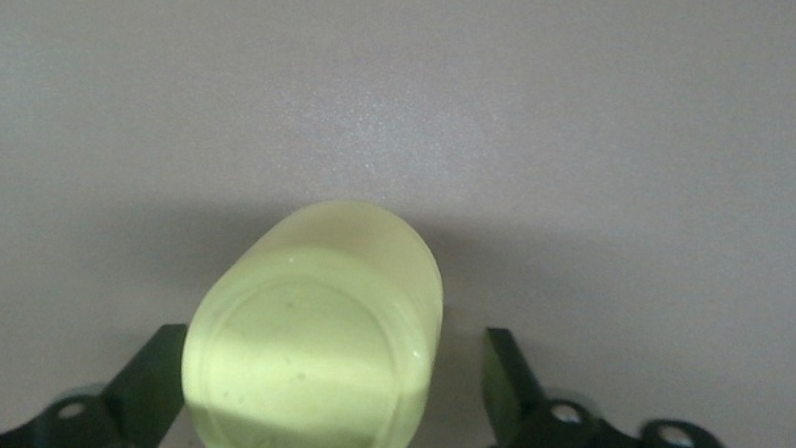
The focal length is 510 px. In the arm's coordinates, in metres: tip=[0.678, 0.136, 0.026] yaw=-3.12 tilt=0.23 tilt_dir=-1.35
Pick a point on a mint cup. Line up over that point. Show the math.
Mint cup: pixel (311, 345)
Going straight down, the gripper lands at: (341, 342)
Offset right in the picture ~ 0.000 m
Offset up in the picture ~ 0.013 m
Picture right, in the arm's axes = (cos(yaw), sin(yaw)) = (cos(-3.12), sin(-3.12)) = (-1.000, -0.022)
Picture up, in the arm's axes = (-sin(yaw), cos(yaw)) = (0.022, -1.000)
Move = offset right * picture right + offset up * picture up = 0.000 * (-1.000, -0.022) + 0.013 * (0.022, -1.000) = (0.000, -0.013) m
New position = tip + move = (0.678, 0.136) + (0.000, -0.013) = (0.678, 0.123) m
Distance to move = sqrt(0.000**2 + (-0.013)**2) = 0.013 m
Lined up already (within 0.02 m)? 0.013 < 0.02, so yes
